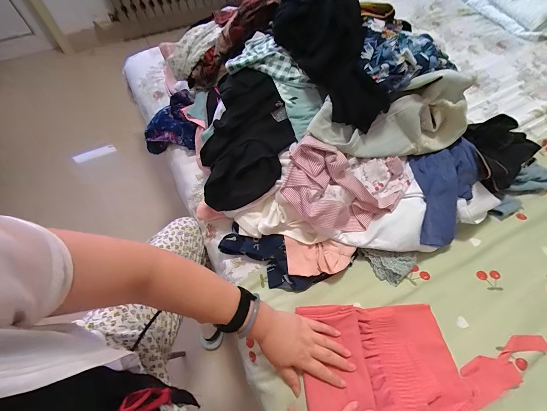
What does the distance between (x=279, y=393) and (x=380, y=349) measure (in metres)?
0.189

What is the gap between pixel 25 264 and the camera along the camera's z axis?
0.208 m

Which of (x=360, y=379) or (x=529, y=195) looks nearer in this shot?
(x=360, y=379)

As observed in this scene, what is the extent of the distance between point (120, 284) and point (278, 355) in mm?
271

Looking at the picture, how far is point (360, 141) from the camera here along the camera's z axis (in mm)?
527

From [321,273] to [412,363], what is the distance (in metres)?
0.202

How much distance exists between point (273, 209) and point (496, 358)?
46.7cm

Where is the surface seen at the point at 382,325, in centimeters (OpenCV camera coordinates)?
(18.9, 21.0, 45.9)

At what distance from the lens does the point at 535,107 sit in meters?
0.820

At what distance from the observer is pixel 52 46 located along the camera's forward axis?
162.1 cm

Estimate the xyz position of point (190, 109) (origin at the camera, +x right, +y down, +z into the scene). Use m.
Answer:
(-0.229, -0.264, 0.723)

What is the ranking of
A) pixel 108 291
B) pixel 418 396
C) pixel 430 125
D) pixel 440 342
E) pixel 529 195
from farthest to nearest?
pixel 529 195 > pixel 430 125 > pixel 440 342 > pixel 418 396 > pixel 108 291

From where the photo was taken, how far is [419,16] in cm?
118.9

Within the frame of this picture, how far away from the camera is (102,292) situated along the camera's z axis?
0.303m

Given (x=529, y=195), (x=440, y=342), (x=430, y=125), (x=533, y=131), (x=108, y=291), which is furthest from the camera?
(x=533, y=131)

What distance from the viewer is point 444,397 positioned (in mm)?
416

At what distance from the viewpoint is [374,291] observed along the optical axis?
512 mm

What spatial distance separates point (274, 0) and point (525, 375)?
928 millimetres

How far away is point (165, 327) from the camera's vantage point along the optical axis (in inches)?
20.21

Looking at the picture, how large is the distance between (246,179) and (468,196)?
0.451m

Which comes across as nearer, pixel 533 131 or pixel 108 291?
pixel 108 291

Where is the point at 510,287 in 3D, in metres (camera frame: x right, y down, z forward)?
(0.474, 0.164, 0.526)

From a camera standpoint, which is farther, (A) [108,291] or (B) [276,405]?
(B) [276,405]
